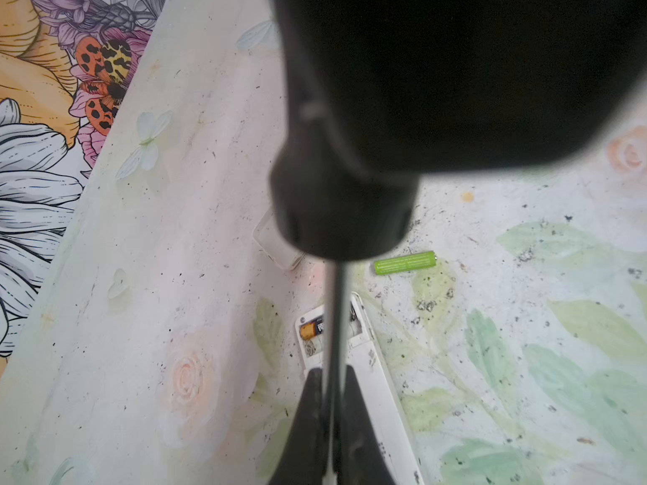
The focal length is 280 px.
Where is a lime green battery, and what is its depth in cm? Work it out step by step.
Location: (421, 260)
Endpoints: (374, 269), (436, 258)
Apparent span = √((436 - 374)² + (269 - 258)²) = 63 px
Actual span ≈ 4.3 cm
Depth = focal length × actual span / apparent span = 280 × 4.3 / 63 = 19.1 cm
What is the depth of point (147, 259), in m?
0.323
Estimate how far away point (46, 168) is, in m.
0.404
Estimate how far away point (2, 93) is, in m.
0.361
